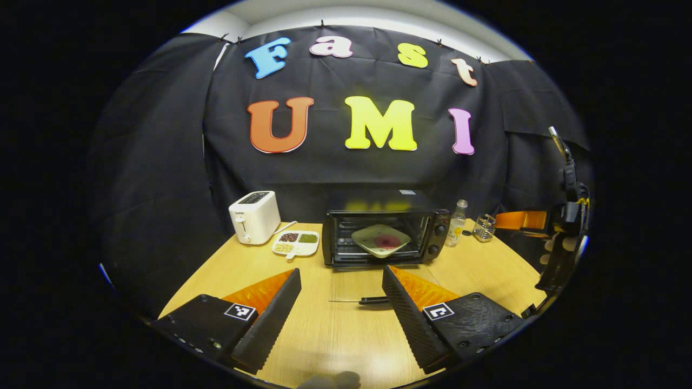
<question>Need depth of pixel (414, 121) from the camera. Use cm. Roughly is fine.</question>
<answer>72</answer>
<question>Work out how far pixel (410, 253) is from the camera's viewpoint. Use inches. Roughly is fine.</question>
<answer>18</answer>
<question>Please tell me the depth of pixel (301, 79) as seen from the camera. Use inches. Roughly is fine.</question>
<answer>25</answer>
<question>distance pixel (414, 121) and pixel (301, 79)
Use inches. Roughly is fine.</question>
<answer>24</answer>
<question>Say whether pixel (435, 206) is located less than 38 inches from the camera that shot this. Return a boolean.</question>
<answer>True</answer>
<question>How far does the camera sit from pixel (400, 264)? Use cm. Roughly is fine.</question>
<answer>46</answer>
